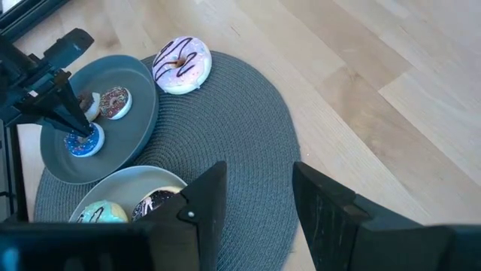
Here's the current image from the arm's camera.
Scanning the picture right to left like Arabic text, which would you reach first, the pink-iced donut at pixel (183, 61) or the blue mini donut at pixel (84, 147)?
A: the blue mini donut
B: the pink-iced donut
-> B
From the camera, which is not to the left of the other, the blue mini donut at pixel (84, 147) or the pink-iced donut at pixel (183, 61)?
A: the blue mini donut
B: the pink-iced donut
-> B
